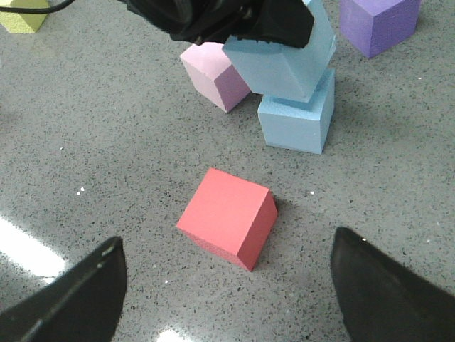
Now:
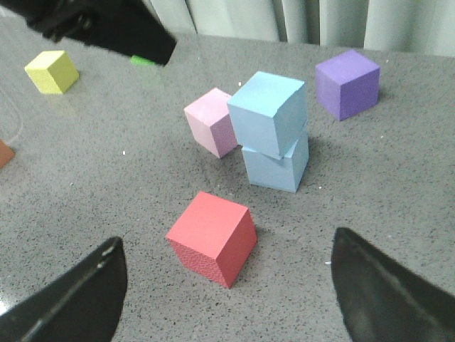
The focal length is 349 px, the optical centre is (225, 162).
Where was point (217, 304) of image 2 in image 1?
[239, 289]
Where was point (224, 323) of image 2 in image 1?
[248, 311]
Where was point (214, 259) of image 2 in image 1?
[234, 254]
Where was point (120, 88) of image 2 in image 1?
[100, 22]
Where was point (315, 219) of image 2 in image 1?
[343, 188]
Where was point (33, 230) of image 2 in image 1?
[27, 205]
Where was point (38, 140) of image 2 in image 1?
[16, 94]
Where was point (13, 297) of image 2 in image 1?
[21, 282]
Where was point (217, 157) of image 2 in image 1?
[224, 111]
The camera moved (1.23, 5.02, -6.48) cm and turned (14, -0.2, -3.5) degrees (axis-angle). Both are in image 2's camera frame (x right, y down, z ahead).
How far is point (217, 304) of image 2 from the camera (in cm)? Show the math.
Same point in image 1: (239, 289)
Lens distortion: small
Corrected for the turn = (239, 289) rotated by (-14, 0.2, 3.5) degrees = (231, 398)
Parallax in y = 398 − 304 = 94 px
Pixels from centre = 398 − 162 = 236 px
Depth = (focal length × move down − pixels from centre × move ahead) ÷ parallax = (349 × 5.02 − 236 × (-6.48)) ÷ 94 = (1751.98 − (-1529.28)) ÷ 94 = 3281.26 ÷ 94 = 34.9 cm
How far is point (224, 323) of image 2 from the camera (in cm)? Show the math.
Same point in image 1: (248, 311)
Lens distortion: small
Corrected for the turn = (248, 311) rotated by (-14, 0.2, 3.5) degrees = (239, 428)
Parallax in y = 428 − 323 = 105 px
Pixels from centre = 428 − 162 = 266 px
Depth = (focal length × move down − pixels from centre × move ahead) ÷ parallax = (349 × 5.02 − 266 × (-6.48)) ÷ 105 = (1751.98 − (-1723.68)) ÷ 105 = 3475.66 ÷ 105 = 33.1 cm
